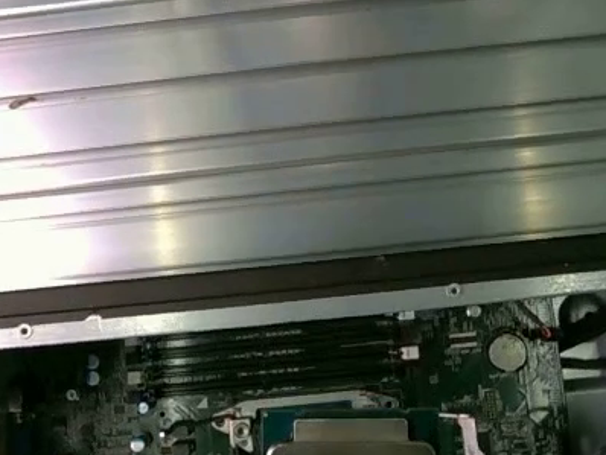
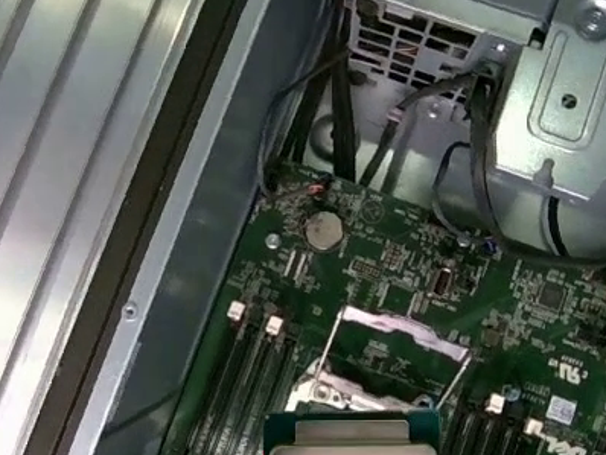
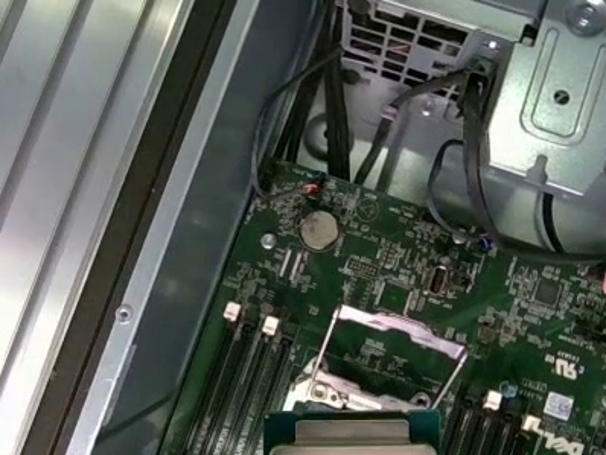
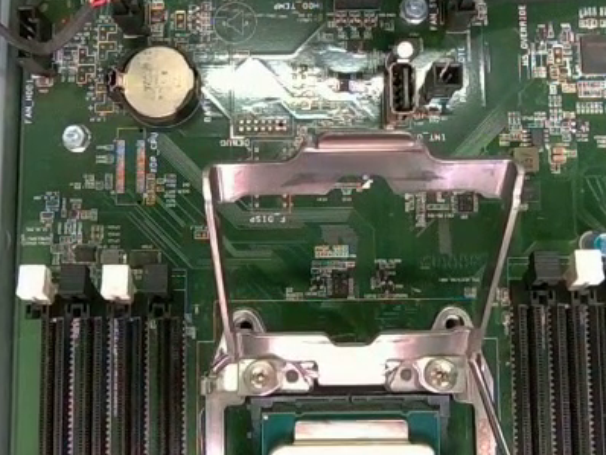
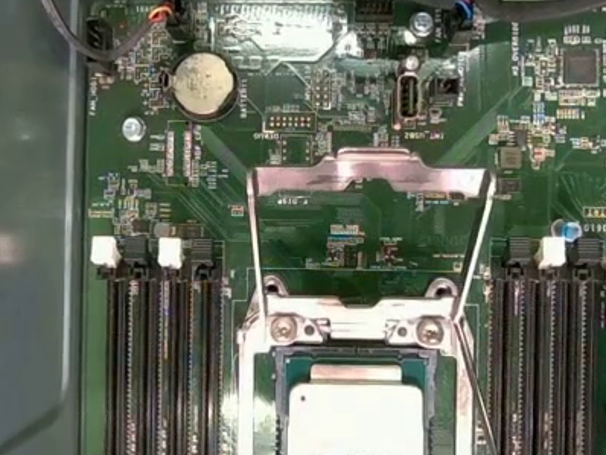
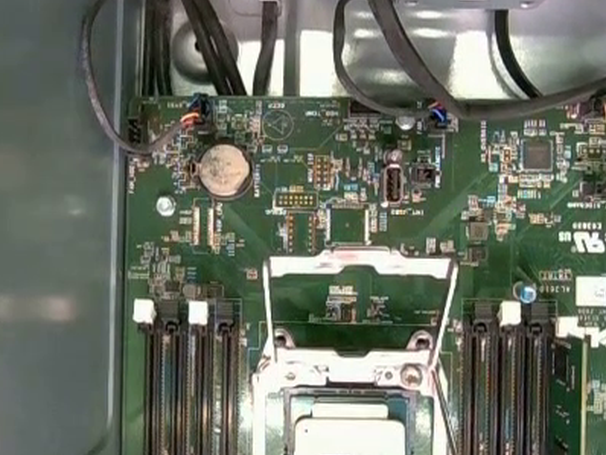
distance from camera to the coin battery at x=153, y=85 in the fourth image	164 mm
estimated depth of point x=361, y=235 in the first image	373 mm
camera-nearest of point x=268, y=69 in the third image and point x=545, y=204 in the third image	point x=268, y=69 in the third image
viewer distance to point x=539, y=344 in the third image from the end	157 mm
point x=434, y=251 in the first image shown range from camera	192 mm
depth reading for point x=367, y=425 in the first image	162 mm
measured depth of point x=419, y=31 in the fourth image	169 mm
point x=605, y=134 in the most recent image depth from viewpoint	236 mm
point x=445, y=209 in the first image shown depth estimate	373 mm
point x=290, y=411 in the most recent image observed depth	234 mm
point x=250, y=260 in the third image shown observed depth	321 mm
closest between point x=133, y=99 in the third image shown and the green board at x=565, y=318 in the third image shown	the green board at x=565, y=318 in the third image shown
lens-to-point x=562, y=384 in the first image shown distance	329 mm
